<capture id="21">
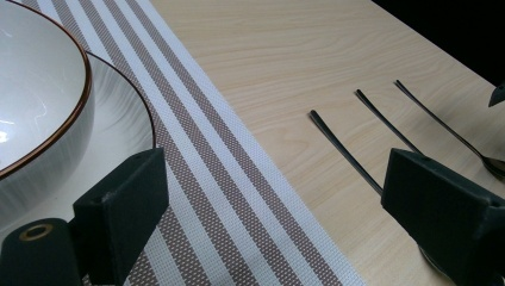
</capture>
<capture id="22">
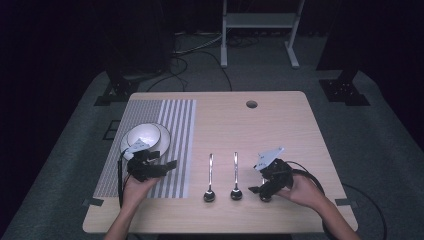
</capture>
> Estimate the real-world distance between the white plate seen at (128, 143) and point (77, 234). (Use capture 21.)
10.7 cm
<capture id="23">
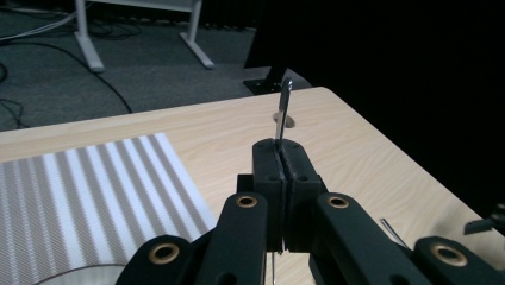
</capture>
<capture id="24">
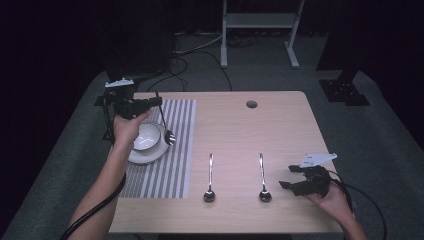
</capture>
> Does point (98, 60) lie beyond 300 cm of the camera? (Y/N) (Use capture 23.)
N
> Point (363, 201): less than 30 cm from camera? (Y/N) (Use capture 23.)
N
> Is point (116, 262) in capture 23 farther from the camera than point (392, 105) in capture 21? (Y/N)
N
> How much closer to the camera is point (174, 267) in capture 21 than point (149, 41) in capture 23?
180.6 cm
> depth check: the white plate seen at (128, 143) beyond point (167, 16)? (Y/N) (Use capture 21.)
N
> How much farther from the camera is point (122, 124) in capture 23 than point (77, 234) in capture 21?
32.3 cm
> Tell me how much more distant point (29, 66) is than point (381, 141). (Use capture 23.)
74.6 cm
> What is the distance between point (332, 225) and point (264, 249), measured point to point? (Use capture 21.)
5.6 cm
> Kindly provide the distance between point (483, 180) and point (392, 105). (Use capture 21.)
12.1 cm
